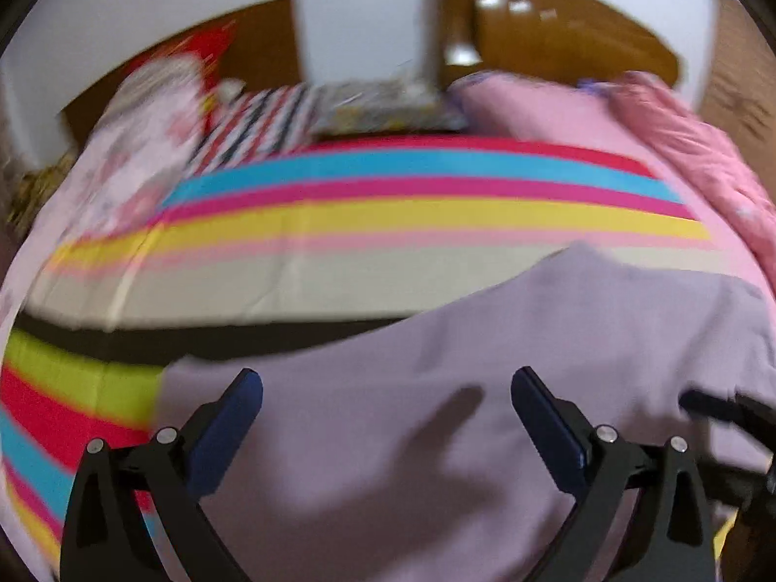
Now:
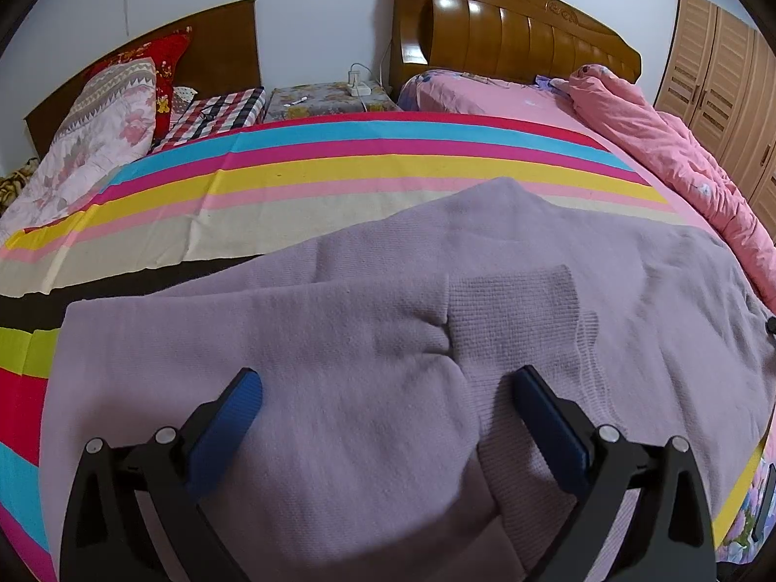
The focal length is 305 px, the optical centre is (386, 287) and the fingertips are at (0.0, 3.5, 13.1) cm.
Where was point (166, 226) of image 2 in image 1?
[252, 264]
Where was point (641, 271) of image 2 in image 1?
[687, 330]
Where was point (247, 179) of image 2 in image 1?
[331, 215]
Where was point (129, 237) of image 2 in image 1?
[212, 271]
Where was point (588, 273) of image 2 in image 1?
[643, 337]
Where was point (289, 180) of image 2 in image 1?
[373, 223]
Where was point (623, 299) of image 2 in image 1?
[670, 357]
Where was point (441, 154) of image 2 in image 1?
[512, 196]
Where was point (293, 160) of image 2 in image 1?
[376, 195]
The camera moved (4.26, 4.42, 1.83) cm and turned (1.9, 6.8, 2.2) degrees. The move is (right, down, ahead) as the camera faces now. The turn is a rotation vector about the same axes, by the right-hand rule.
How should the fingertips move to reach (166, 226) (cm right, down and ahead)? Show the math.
Same point in image 1: (252, 264)
Lens distortion: too large to triangulate
Depth ~ 19.8 cm
Right of the camera ~ -18.1 cm
Down from the camera ~ -5.0 cm
Offset = (right, down, depth) - fingertips = (-18.1, -5.0, 19.8) - (0.0, 3.5, 13.1) = (-18.1, -8.5, 6.7) cm
Between the fingers? no
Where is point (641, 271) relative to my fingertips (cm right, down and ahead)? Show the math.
Same point in image 1: (687, 330)
Lens distortion: too large to triangulate
Depth ~ 16.9 cm
Right of the camera ~ 19.3 cm
Down from the camera ~ -1.2 cm
Offset = (right, down, depth) - fingertips = (19.3, -1.2, 16.9) - (0.0, 3.5, 13.1) = (19.3, -4.7, 3.8) cm
Between the fingers? no
